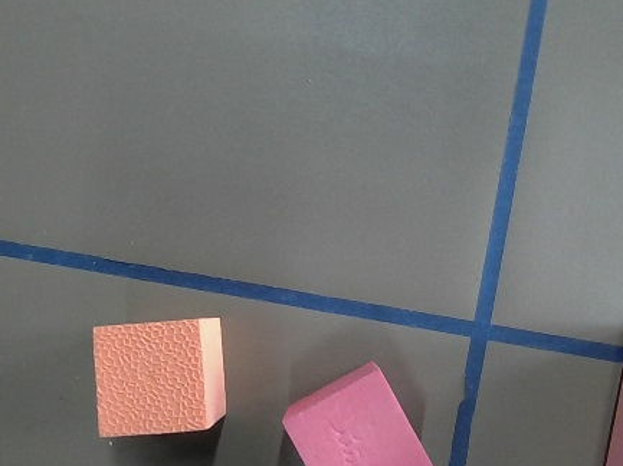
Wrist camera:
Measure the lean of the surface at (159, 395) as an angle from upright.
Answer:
~89°
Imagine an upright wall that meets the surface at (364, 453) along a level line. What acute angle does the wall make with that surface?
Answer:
~89°
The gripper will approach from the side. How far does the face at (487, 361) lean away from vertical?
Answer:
~90°
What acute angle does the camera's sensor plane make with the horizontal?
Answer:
~7°
